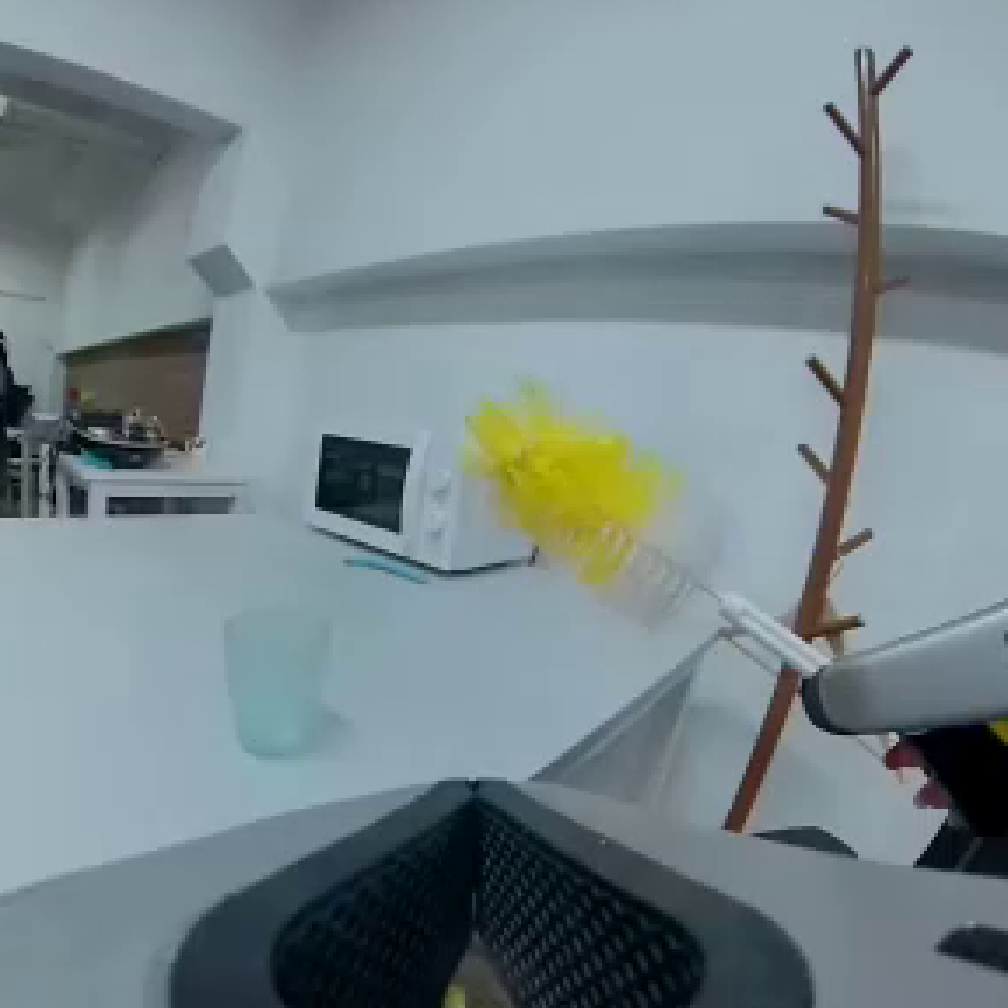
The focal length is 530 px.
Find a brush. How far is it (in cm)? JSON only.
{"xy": [568, 484], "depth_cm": 20.4}
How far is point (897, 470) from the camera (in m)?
0.795
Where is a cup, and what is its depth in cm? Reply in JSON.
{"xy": [281, 680], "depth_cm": 34.8}
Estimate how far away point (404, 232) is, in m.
1.405
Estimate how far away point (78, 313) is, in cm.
449.1
